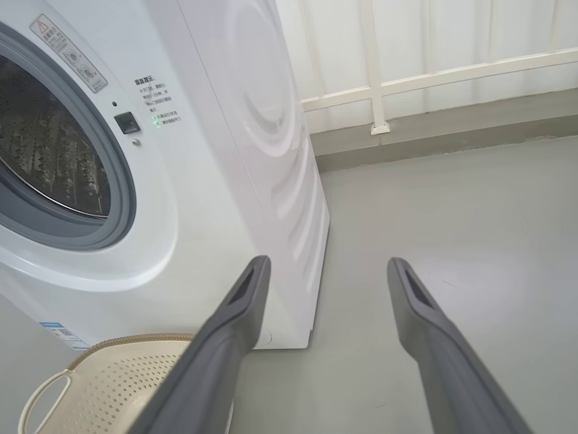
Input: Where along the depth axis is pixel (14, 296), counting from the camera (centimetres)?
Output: 58.2
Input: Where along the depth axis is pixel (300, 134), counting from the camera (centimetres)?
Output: 61.1
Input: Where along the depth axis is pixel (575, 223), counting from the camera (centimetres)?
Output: 54.5
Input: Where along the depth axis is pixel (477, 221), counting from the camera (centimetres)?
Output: 64.0
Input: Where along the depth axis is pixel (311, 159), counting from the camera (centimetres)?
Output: 67.7
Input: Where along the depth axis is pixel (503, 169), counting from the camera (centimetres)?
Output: 76.1
